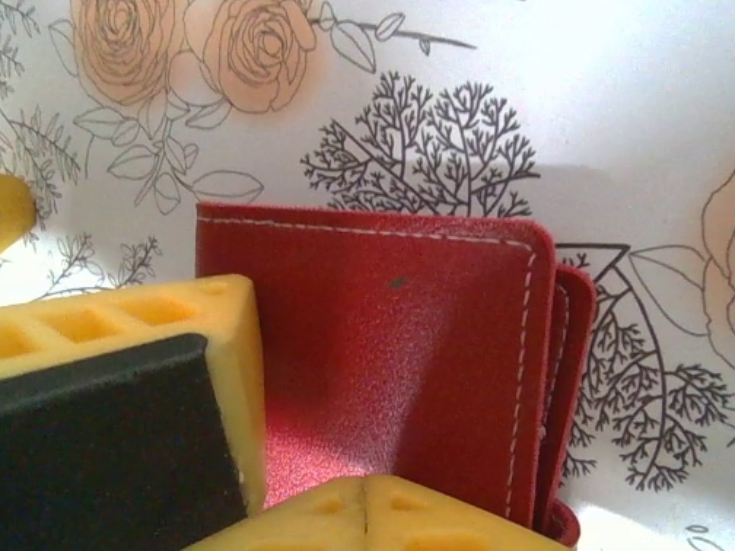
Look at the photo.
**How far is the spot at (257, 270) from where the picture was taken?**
109 mm

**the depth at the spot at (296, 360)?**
107 mm

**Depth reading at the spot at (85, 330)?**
78 mm

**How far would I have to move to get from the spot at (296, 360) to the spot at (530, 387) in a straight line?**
43 mm

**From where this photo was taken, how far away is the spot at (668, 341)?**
88 mm

